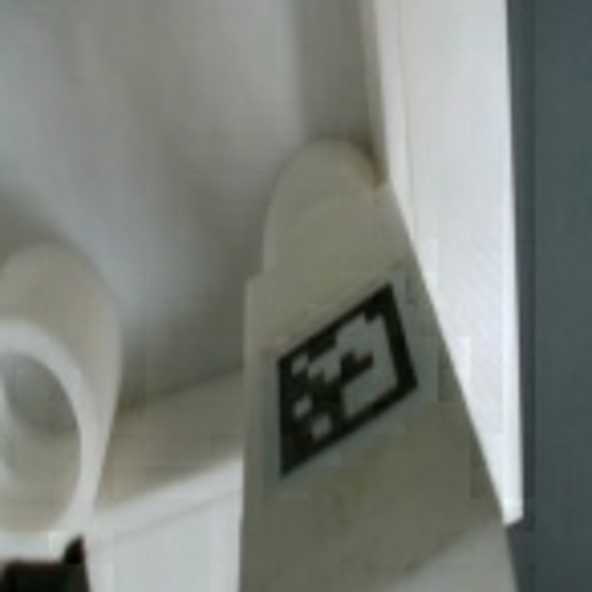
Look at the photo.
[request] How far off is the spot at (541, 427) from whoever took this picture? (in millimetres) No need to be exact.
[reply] About 179 mm.
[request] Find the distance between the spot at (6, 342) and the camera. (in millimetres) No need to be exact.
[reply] Close to 136 mm.
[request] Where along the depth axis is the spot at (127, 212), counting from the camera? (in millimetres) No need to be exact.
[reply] 155 mm, roughly.
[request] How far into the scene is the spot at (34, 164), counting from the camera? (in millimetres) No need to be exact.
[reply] About 151 mm from the camera.
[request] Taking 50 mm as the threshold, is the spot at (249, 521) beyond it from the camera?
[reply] yes
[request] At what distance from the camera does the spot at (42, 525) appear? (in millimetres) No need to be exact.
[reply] Roughly 143 mm from the viewpoint.
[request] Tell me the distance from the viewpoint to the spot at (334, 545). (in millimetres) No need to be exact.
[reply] Roughly 78 mm.
